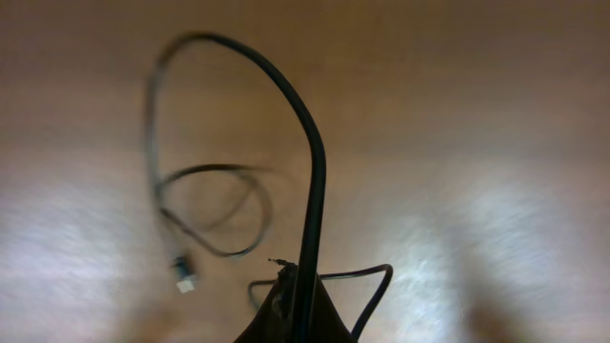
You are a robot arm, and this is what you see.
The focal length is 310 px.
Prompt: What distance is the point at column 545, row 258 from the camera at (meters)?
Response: It's about 0.283 m away.

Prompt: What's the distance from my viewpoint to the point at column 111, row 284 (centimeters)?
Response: Somewhere near 28.2 cm.

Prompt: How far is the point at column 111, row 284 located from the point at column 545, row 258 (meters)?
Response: Just about 0.402 m.

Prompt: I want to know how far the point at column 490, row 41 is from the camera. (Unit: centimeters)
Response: 22.1 cm or so.

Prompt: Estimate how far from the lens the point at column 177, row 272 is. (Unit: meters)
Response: Approximately 0.279 m.

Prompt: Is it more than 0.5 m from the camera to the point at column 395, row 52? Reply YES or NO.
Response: NO

